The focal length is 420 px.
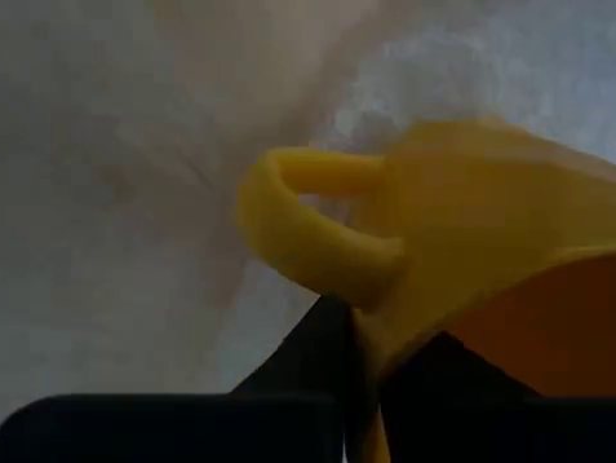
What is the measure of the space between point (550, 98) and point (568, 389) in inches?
5.38

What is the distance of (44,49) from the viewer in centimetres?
10.0

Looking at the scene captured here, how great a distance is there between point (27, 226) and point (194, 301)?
0.164 ft

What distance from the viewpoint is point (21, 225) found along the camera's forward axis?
108 mm

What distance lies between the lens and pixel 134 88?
0.358ft

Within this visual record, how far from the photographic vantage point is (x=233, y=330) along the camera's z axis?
0.472 feet

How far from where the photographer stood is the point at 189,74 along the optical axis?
0.372 feet

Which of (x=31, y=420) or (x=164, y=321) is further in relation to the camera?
(x=164, y=321)

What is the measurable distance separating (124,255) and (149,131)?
0.117ft

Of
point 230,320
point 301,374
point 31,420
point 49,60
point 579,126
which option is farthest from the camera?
point 579,126

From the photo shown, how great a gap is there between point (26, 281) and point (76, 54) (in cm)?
5.9

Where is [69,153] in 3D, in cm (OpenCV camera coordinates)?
(-6.1, -2.0, 10.8)

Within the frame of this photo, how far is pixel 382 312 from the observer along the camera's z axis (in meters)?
0.085

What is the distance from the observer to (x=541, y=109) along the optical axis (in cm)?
18.9

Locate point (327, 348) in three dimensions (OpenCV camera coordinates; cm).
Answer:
(0.3, 1.9, 7.0)

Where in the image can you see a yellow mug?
[513, 245]

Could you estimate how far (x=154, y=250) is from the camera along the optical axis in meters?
0.124

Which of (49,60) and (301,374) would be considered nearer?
(301,374)
